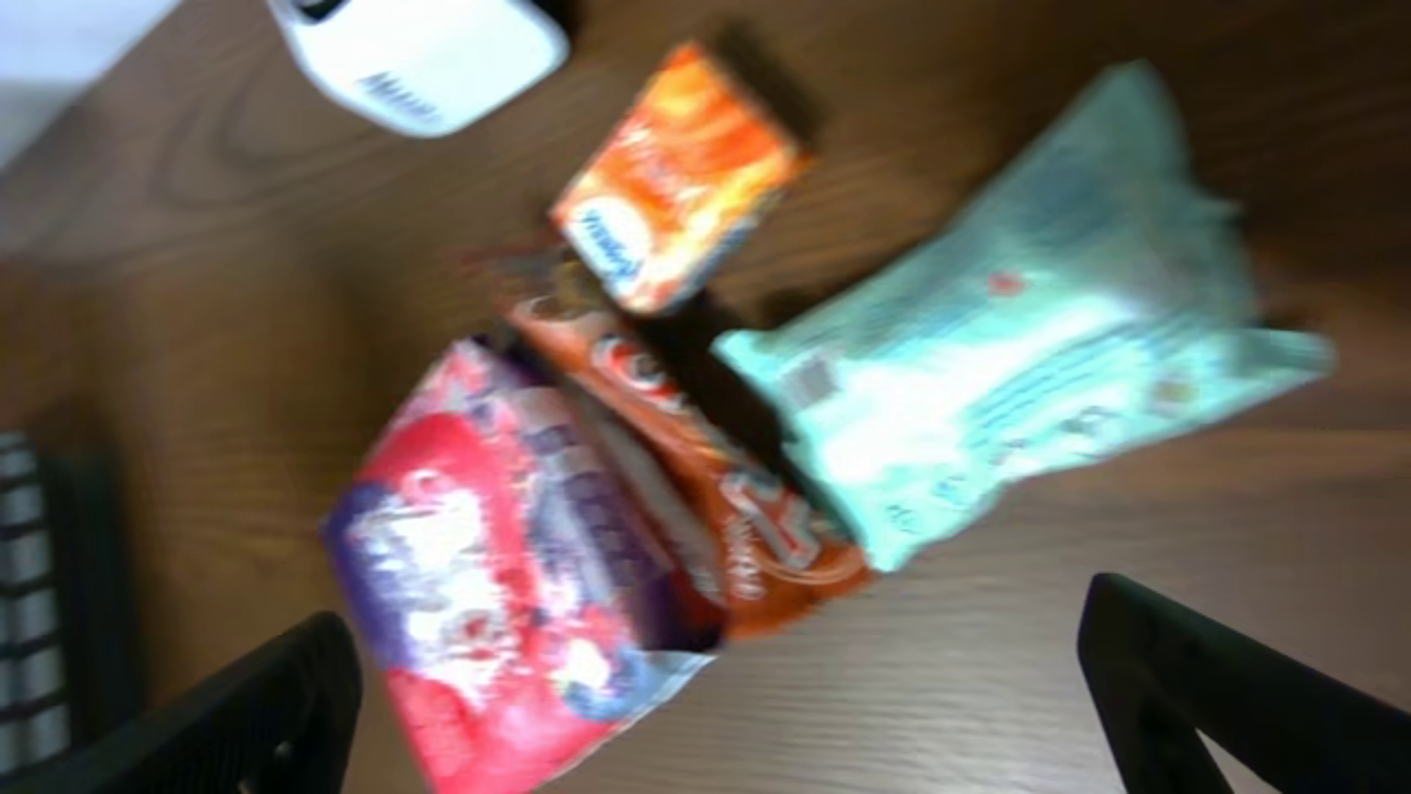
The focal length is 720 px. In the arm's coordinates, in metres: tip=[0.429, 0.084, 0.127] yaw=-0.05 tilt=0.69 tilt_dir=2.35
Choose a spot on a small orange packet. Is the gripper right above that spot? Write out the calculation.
Small orange packet: pixel (693, 166)
Spot straight below the gripper: (923, 532)
Error right in the image ≈ -0.065 m
Error up in the image ≈ 0.107 m
Image right, in the arm's axes = (cos(yaw), sin(yaw)) = (cos(-0.05), sin(-0.05)) = (0.999, -0.050)
Image up, in the arm's axes = (-sin(yaw), cos(yaw)) = (0.050, 0.999)
Move = error right × image right + error up × image up = -0.065 × (0.999, -0.050) + 0.107 × (0.050, 0.999) = (-0.060, 0.110) m
New position = tip + move = (0.429, 0.084) + (-0.060, 0.110) = (0.369, 0.194) m
Length of the move = √((-0.060)² + 0.110²) = 0.125 m
Lined up (within 0.02 m)? 0.125 ≥ 0.02, so no
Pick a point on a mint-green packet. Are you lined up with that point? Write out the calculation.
Mint-green packet: pixel (1046, 345)
Spot straight below the gripper: (923, 532)
Error right in the image ≈ 0.032 m
Error up in the image ≈ 0.048 m
Image right, in the arm's axes = (cos(yaw), sin(yaw)) = (cos(-0.05), sin(-0.05)) = (0.999, -0.050)
Image up, in the arm's axes = (-sin(yaw), cos(yaw)) = (0.050, 0.999)
Move = error right × image right + error up × image up = 0.032 × (0.999, -0.050) + 0.048 × (0.050, 0.999) = (0.034, 0.046) m
New position = tip + move = (0.429, 0.084) + (0.034, 0.046) = (0.463, 0.130) m
Length of the move = √(0.034² + 0.046²) = 0.057 m
Lined up (within 0.02 m)? 0.057 ≥ 0.02, so no
